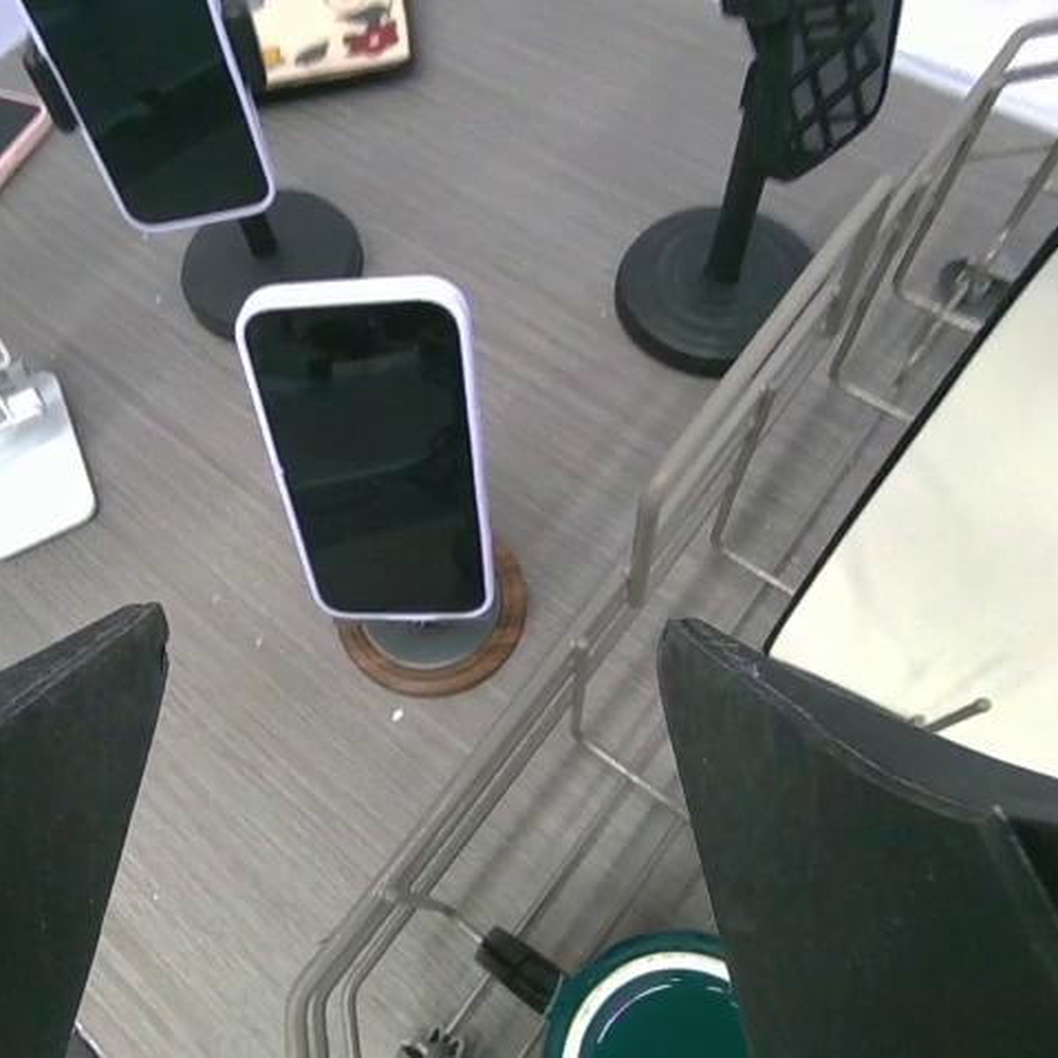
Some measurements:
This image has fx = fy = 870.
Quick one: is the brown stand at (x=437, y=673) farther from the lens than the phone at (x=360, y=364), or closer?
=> farther
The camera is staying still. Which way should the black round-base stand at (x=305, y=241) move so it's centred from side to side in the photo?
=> right
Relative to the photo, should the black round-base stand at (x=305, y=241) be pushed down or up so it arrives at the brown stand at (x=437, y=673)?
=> down
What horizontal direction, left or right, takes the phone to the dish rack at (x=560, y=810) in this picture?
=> right
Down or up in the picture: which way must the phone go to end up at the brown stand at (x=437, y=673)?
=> down
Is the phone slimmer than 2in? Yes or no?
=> no
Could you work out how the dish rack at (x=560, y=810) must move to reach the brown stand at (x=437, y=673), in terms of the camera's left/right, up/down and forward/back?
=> 2.1in left; 2.2in up; 0.9in forward
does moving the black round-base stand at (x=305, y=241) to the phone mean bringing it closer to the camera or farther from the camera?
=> closer
